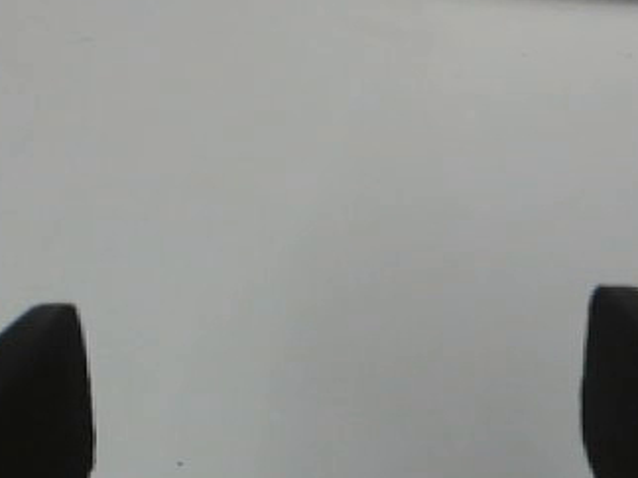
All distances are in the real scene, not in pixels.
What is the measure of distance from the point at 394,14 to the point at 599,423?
0.42 meters

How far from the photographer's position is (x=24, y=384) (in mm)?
101

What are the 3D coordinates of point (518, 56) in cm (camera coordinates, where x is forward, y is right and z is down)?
(49.9, 10.5, -9.5)

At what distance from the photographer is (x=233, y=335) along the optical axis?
1.340ft

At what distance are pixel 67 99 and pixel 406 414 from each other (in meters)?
0.23

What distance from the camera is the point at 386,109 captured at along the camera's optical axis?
479mm

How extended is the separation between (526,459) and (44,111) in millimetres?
276

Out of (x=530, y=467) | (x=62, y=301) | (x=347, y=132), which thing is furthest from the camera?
(x=347, y=132)

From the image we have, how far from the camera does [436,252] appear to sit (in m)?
0.43

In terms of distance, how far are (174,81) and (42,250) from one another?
0.11 meters

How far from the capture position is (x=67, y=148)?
0.46m

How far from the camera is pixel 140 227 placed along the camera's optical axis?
1.438 ft

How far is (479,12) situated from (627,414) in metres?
0.44

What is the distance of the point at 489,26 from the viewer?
20.12 inches

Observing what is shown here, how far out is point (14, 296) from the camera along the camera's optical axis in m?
0.42

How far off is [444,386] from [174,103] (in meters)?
0.20

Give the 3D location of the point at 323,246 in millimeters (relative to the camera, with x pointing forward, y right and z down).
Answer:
(433, 2, 3)

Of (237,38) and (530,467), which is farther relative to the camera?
(237,38)

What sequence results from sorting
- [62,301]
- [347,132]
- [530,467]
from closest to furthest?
[530,467], [62,301], [347,132]

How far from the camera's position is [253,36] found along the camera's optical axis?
0.51 meters

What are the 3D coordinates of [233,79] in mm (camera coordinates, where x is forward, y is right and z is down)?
(489, -44, -81)

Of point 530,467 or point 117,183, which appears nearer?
point 530,467
